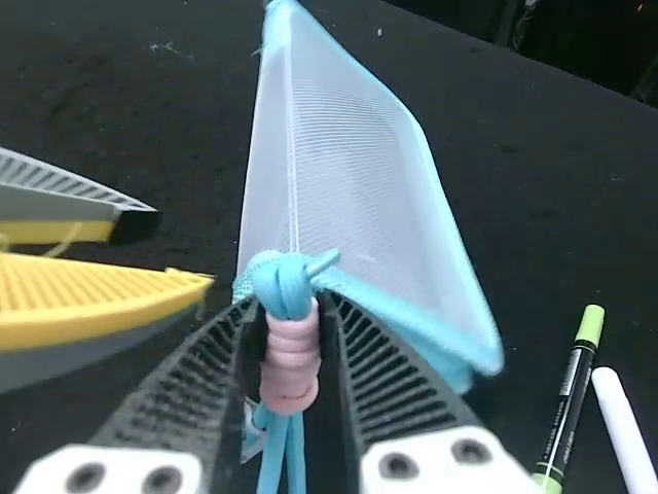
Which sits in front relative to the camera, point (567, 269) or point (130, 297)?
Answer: point (130, 297)
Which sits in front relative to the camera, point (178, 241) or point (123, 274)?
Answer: point (123, 274)
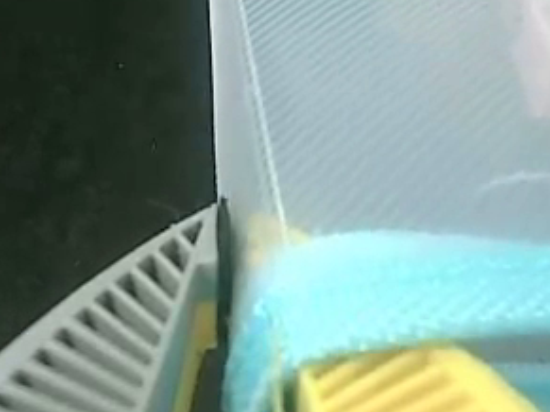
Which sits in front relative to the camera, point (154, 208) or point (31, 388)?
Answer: point (31, 388)
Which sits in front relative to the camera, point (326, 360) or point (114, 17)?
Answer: point (326, 360)
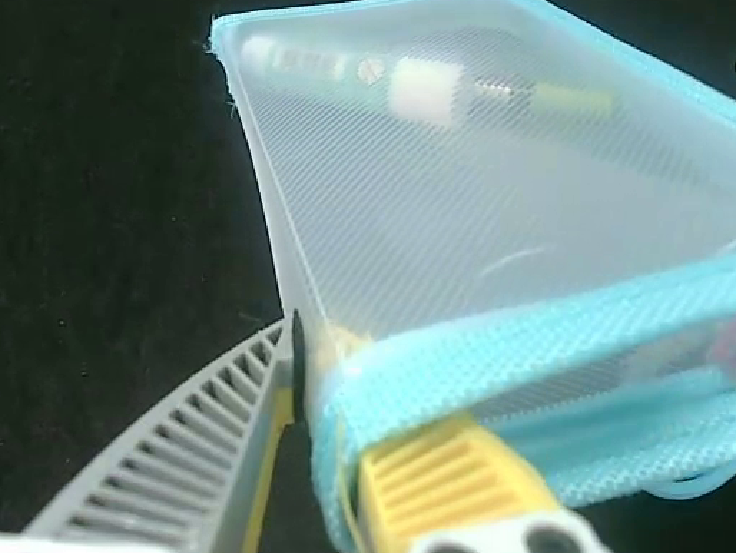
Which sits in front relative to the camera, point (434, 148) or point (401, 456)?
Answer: point (401, 456)
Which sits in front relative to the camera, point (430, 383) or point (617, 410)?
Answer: point (430, 383)
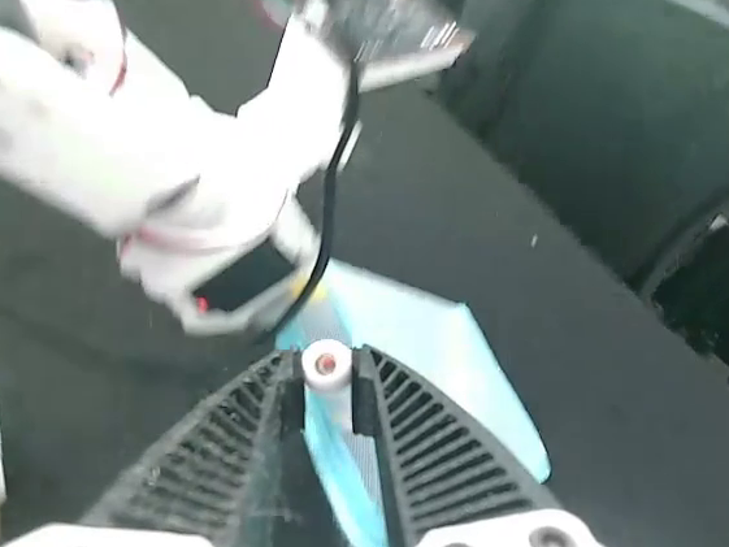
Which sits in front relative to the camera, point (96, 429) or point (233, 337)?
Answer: point (96, 429)
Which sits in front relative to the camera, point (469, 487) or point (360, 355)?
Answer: point (469, 487)
